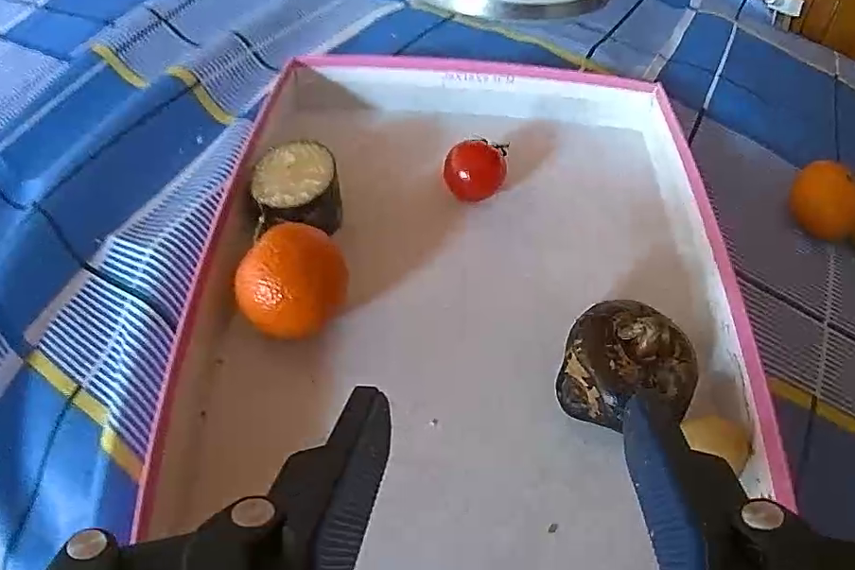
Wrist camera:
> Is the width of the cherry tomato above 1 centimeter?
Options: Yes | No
Yes
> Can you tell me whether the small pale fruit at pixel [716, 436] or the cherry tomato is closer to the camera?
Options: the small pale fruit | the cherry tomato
the small pale fruit
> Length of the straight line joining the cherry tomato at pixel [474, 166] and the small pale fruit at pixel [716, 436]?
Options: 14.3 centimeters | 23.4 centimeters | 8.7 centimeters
14.3 centimeters
